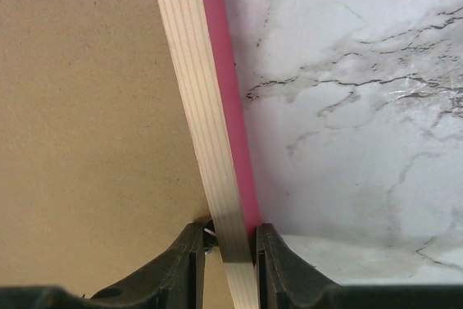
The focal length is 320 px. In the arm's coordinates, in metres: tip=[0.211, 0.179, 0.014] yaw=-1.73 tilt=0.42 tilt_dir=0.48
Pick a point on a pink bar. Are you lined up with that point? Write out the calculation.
Pink bar: pixel (248, 190)
Spot straight below the gripper: (233, 231)
Error right in the image ≈ 0.007 m
Error up in the image ≈ 0.021 m
Image right, in the arm's axes = (cos(yaw), sin(yaw)) = (cos(-1.73), sin(-1.73)) = (-0.159, -0.987)
Image up, in the arm's axes = (-sin(yaw), cos(yaw)) = (0.987, -0.159)
Move = error right × image right + error up × image up = 0.007 × (-0.159, -0.987) + 0.021 × (0.987, -0.159) = (0.020, -0.010) m
New position = tip + move = (0.211, 0.179) + (0.020, -0.010) = (0.231, 0.169) m
Distance to move = √(0.020² + (-0.010)²) = 0.022 m
Lined up (within 0.02 m)? 0.022 ≥ 0.02, so no
